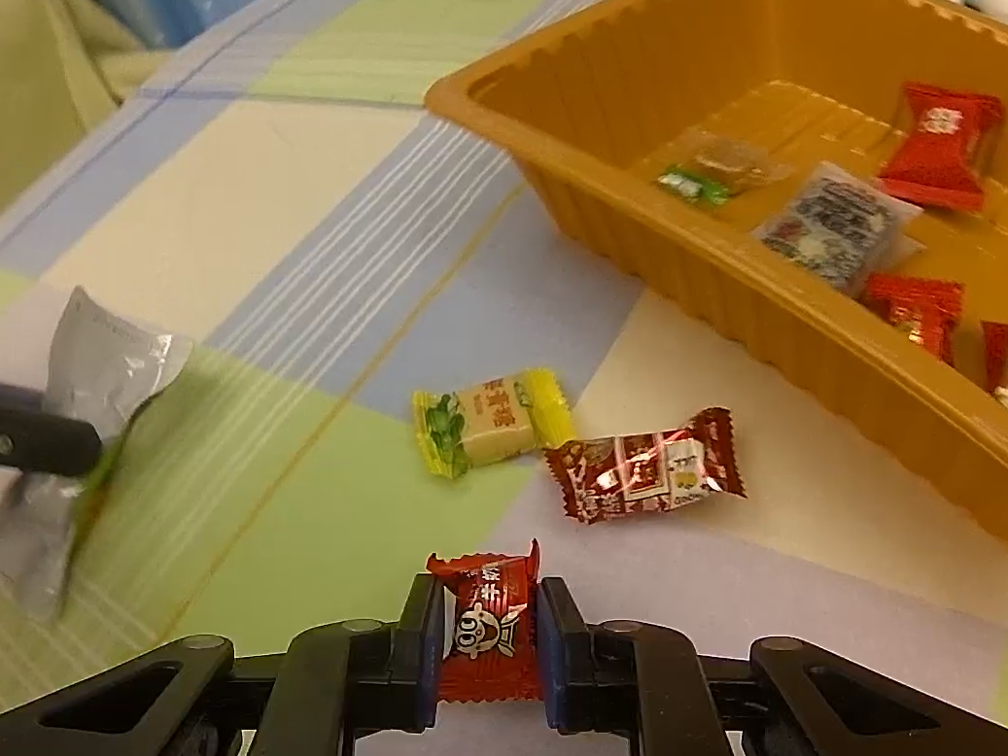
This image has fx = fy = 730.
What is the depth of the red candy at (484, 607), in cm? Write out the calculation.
Real size ~ 3.0 cm
Endpoints: (482, 553), (488, 702)
Size in pixels = sqrt((488 - 482)**2 + (702 - 553)**2) = 149 px
Distance = focal length * real size / size in pixels = 730 * 3.0 / 149 = 14.7 cm
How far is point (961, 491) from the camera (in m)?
0.167
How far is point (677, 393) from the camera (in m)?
0.220
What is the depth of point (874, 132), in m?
0.278
